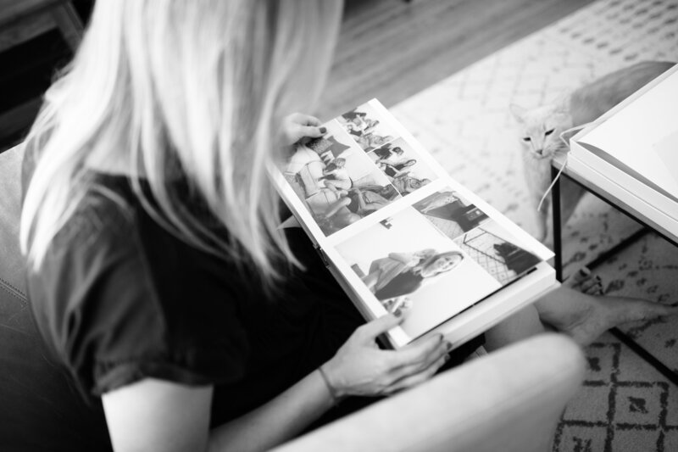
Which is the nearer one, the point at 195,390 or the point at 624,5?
the point at 195,390

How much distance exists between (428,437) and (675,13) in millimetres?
2081

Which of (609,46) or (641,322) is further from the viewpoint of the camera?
(609,46)

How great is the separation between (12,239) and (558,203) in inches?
37.7

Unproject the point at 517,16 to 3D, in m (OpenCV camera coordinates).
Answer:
(0.70, -0.82, 2.15)

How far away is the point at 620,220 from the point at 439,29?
117 centimetres

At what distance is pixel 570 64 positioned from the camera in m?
1.87

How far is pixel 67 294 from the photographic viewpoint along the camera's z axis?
511mm

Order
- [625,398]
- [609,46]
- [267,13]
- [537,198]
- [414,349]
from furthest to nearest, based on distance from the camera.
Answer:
[609,46] → [537,198] → [625,398] → [414,349] → [267,13]

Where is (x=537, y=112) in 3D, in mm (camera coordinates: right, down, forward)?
(439, -251, 1216)

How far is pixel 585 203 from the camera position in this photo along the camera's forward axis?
1.50m

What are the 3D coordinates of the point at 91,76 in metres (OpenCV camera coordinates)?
(-0.25, -0.15, 0.55)

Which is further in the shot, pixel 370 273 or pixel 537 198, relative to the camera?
pixel 537 198

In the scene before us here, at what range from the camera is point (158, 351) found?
1.62 ft

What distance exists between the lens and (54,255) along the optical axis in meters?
0.52

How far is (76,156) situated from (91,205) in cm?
6

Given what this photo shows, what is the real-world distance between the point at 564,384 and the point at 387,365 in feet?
0.71

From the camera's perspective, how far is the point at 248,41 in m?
0.52

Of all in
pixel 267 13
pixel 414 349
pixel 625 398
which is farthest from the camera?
pixel 625 398

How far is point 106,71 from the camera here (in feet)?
1.75

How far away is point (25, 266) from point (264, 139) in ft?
1.01

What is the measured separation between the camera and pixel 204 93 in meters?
0.51

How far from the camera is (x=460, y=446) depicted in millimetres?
488
